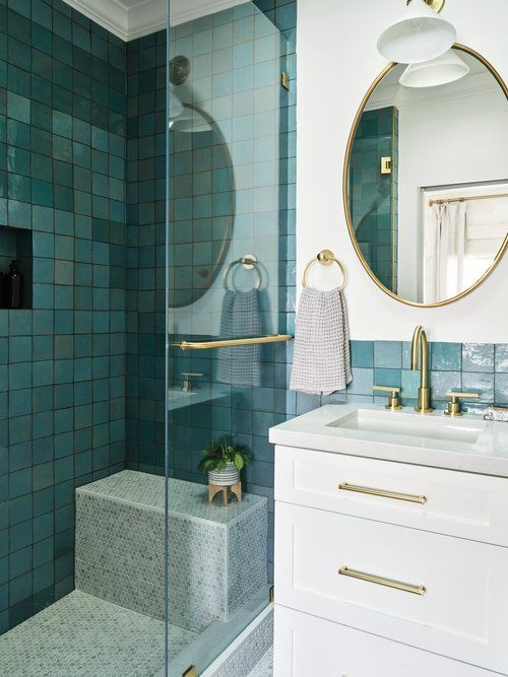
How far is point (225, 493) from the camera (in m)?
1.620
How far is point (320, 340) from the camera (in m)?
1.793
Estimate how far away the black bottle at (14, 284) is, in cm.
191.8
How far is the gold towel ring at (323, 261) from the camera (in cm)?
184.2
